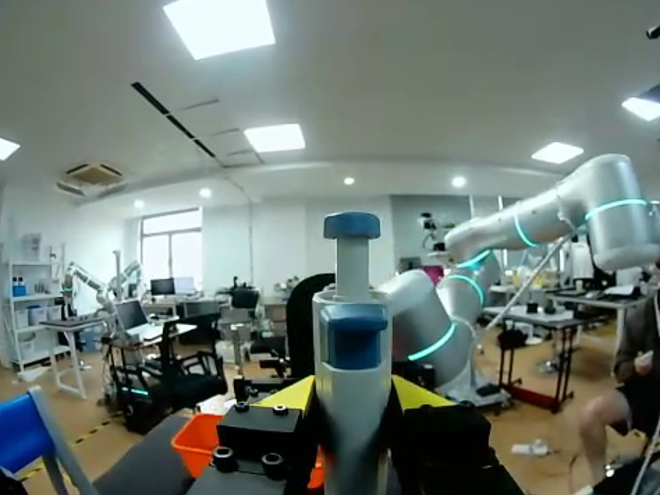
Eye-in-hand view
Question: How big is the depth gap between the point at x=337, y=122 and the pipette seen at x=351, y=449?
Answer: 2.79 metres

Question: How far is the point at x=507, y=177 to the pipette seen at x=351, y=449?
Answer: 5.24 metres

Question: Work out whether the point at x=400, y=237 or the point at x=426, y=64 is the more distant one.
Answer: the point at x=400, y=237

Question: Work out whether the point at x=507, y=71 or the point at x=507, y=177 is the more distant one.
Answer: the point at x=507, y=177

Question: Q: distance between the point at x=337, y=122 and the point at x=369, y=41?
Answer: 1.25 metres

Question: please estimate depth for the point at x=210, y=384
Answer: 1.54 metres

